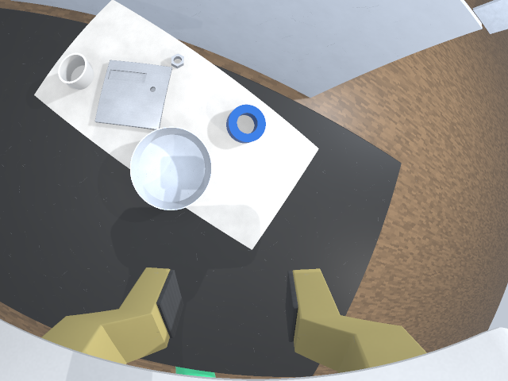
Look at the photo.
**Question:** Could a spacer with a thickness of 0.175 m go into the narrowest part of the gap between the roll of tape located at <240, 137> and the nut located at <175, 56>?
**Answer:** No

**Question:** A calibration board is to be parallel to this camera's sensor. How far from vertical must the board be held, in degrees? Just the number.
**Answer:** 73

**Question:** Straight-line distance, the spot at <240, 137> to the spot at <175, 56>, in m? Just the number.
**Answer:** 0.163

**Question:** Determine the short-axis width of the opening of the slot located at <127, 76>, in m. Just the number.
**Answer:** 0.016

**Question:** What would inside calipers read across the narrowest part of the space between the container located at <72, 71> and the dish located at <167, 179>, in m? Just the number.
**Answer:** 0.132

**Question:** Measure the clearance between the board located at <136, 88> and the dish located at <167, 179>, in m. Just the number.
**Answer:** 0.008

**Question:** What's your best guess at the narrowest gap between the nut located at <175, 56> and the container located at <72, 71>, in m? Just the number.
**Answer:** 0.125

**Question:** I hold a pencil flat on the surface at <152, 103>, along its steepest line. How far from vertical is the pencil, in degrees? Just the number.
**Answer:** 90

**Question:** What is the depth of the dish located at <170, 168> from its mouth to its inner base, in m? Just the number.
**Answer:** 0.029

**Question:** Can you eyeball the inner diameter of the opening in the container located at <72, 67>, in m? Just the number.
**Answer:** 0.042

